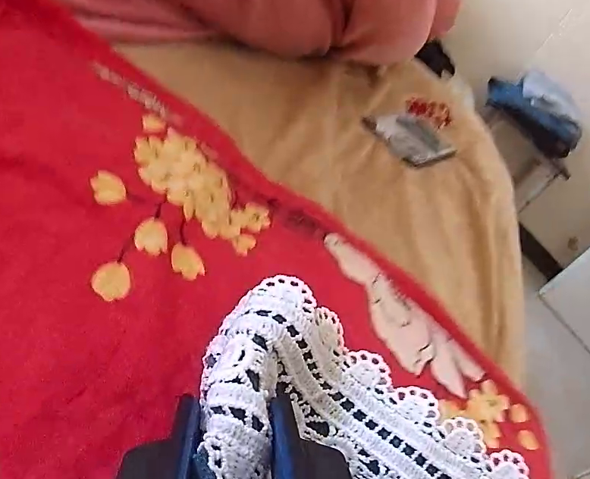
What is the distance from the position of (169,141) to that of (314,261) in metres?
0.105

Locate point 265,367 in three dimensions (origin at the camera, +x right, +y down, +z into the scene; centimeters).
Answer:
(-0.7, 3.2, 11.5)

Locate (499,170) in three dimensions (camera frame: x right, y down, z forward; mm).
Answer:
(283, -100, 602)

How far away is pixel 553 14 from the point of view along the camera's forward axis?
1441 millimetres

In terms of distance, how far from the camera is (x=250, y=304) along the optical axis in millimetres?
127

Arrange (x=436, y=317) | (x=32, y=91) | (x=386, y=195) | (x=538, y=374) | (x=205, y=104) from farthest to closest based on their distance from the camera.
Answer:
(x=538, y=374) → (x=386, y=195) → (x=205, y=104) → (x=436, y=317) → (x=32, y=91)

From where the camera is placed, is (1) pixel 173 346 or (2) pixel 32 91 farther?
(2) pixel 32 91

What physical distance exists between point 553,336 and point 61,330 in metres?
1.995

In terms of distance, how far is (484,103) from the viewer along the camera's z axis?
1729 millimetres

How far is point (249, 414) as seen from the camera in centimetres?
10.4

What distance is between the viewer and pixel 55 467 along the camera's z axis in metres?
0.124

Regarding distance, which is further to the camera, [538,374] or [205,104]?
[538,374]

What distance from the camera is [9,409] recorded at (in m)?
0.128

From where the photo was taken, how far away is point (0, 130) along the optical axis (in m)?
0.194

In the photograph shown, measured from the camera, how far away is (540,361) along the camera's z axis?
5.046 feet

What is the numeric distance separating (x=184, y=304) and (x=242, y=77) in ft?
0.884

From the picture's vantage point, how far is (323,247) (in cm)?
26.6

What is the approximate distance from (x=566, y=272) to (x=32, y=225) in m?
2.008

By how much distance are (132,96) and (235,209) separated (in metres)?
0.101

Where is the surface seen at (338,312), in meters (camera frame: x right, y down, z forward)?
(0.022, 0.035, 0.228)

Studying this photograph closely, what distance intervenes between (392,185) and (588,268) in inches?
67.57

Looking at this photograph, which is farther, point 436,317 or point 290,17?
point 290,17

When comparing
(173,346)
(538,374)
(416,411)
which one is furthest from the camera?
(538,374)
